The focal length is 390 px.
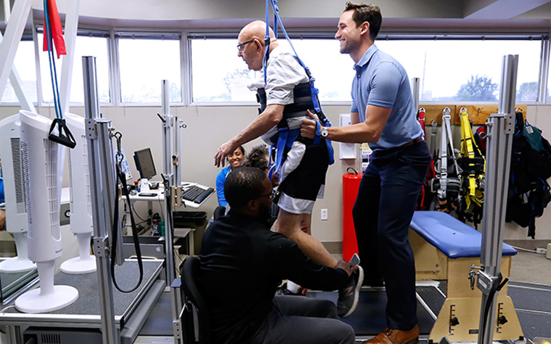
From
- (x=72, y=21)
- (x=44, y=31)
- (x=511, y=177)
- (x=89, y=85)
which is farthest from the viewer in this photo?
(x=511, y=177)

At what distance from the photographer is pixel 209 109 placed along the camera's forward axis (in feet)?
14.0

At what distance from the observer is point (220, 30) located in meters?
4.26

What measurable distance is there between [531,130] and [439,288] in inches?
92.8

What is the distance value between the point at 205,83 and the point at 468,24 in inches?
116

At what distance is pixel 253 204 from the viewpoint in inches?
59.6

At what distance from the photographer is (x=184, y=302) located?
1.62 meters

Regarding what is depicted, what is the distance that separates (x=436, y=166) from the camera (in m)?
4.20

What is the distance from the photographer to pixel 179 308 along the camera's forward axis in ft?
5.22

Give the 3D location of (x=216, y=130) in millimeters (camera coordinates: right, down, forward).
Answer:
(-646, -459, 4277)

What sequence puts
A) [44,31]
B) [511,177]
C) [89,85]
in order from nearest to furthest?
[89,85], [44,31], [511,177]

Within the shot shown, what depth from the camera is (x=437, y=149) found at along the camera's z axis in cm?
428

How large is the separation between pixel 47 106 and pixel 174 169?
215 centimetres

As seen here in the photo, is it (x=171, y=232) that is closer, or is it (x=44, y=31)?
(x=44, y=31)

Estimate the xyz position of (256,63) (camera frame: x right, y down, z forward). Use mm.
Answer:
(-101, -573, 2045)

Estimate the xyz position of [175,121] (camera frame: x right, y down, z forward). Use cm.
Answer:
(-76, -38, 291)

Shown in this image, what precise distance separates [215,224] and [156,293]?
1.46m

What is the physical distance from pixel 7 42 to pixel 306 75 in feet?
5.62

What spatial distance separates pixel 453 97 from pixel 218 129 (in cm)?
275

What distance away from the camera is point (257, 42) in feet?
6.51

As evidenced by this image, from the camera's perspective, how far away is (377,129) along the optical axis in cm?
181

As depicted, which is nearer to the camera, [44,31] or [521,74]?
[44,31]

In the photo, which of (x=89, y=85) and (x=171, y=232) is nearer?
(x=89, y=85)
